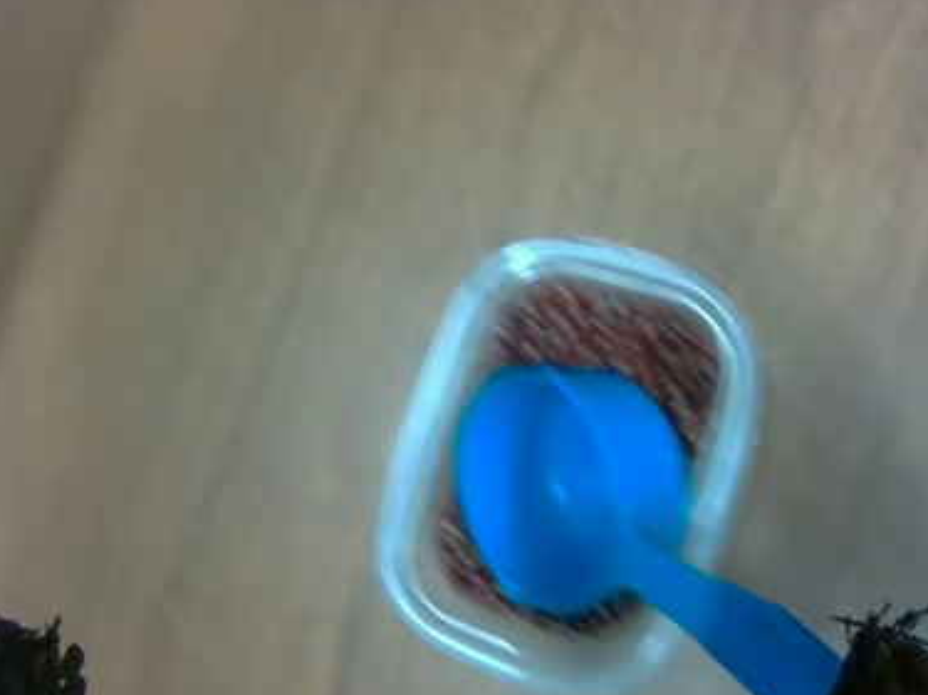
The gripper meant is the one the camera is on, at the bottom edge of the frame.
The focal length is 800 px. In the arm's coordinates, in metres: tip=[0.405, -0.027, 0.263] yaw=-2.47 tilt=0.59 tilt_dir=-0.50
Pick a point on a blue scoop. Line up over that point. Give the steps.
Blue scoop: at (572, 483)
Where the gripper would land: (591, 532)
Gap right in the image: about -0.006 m
Gap up in the image: about 0.016 m
Image right, in the arm's axes = (cos(yaw), sin(yaw)) = (cos(-2.47), sin(-2.47)) = (-0.783, -0.622)
Image up, in the arm's axes = (-sin(yaw), cos(yaw)) = (0.622, -0.783)
Move = gap right * image right + gap up * image up = -0.006 * (-0.783, -0.622) + 0.016 * (0.622, -0.783) = (0.015, -0.009) m
New position = tip + move = (0.405, -0.027) + (0.015, -0.009) = (0.420, -0.036) m
Length of the move = sqrt(0.015^2 + (-0.009)^2) = 0.017 m
Lined up already (within 0.02 m)? 0.017 < 0.02, so yes
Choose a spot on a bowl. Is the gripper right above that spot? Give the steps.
Bowl: at (585, 669)
Where the gripper would land: (591, 532)
Gap right in the image: about -0.004 m
Gap up in the image: about -0.049 m
Image right, in the arm's axes = (cos(yaw), sin(yaw)) = (cos(-2.47), sin(-2.47)) = (-0.783, -0.622)
Image up, in the arm's axes = (-sin(yaw), cos(yaw)) = (0.622, -0.783)
Move = gap right * image right + gap up * image up = -0.004 * (-0.783, -0.622) + (-0.049) * (0.622, -0.783) = (-0.027, 0.041) m
New position = tip + move = (0.405, -0.027) + (-0.027, 0.041) = (0.378, 0.014) m
Length of the move = sqrt((-0.027)^2 + 0.041^2) = 0.049 m
Lined up (within 0.02 m)? 0.049 >= 0.02, so no
